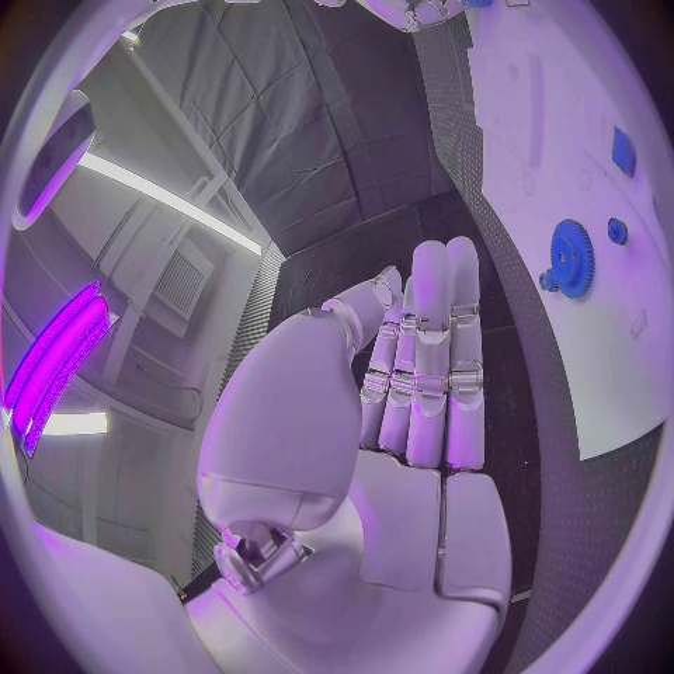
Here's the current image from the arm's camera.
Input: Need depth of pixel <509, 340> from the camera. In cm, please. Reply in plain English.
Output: About 57.5 centimetres from the camera.
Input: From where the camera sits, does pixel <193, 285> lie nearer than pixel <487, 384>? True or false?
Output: false
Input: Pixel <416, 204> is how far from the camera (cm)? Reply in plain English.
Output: Looks like 99.7 centimetres.
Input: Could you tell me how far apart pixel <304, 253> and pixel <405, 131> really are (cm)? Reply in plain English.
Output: I'd say 95.7 centimetres.
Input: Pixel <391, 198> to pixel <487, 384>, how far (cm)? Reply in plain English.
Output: Close to 96.8 centimetres.
